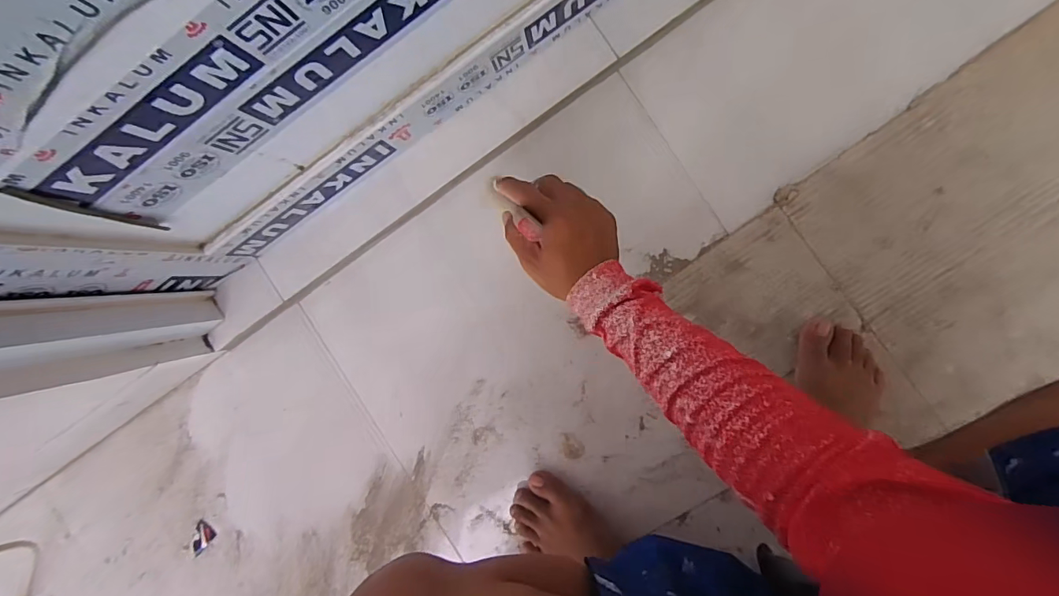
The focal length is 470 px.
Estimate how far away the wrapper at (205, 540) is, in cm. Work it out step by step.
Edge pixels: (215, 529), (193, 554)
True span ≈ 4.7 cm
Apparent span = √((215 − 193)² + (554 − 529)²) = 33 px
Distance = focal length × true span / apparent span = 470 × 4.7 / 33 = 66.9 cm
